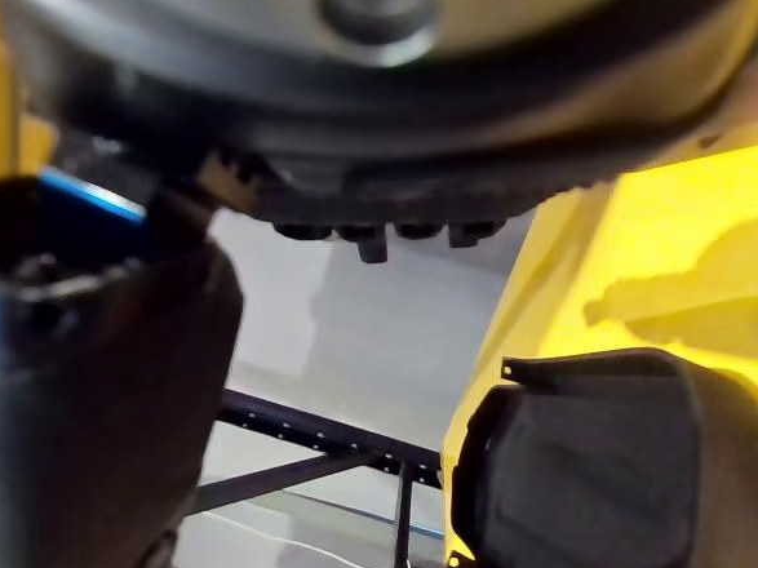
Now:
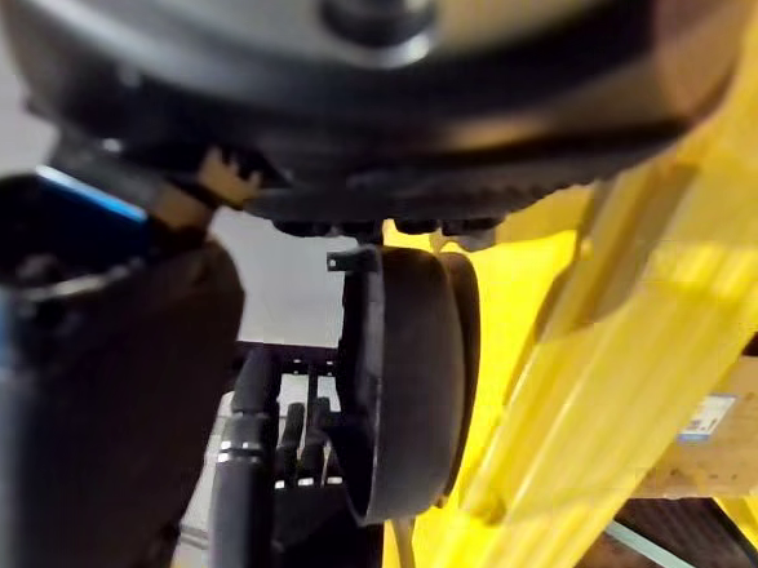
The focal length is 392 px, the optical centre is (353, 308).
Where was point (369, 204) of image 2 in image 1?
on the gripper
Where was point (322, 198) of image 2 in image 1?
on the gripper
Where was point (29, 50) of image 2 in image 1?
on the gripper
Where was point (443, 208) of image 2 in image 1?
on the gripper
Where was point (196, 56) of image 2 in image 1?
moved
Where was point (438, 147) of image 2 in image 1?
on the gripper
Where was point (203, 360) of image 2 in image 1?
on the gripper
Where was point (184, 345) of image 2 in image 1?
on the gripper
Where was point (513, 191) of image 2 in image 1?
on the gripper
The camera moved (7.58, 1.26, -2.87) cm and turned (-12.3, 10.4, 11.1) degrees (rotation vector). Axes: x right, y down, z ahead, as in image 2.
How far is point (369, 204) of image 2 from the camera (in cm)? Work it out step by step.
Match in image 1: it moves with the camera, so can't triangulate
Depth ≈ 6.9 cm
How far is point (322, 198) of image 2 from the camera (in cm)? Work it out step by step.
Match in image 1: it moves with the camera, so can't triangulate
Depth ≈ 6.6 cm
